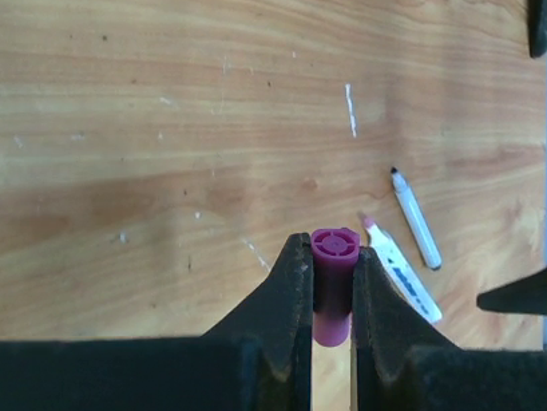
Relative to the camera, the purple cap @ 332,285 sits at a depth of 0.129 m.
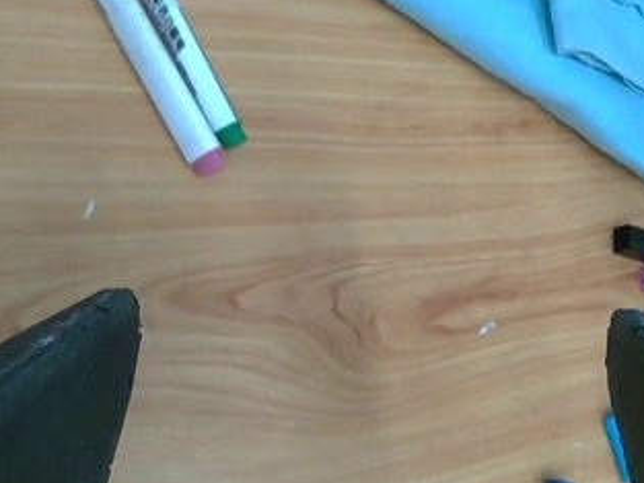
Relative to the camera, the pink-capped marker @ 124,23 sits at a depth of 0.282 m.
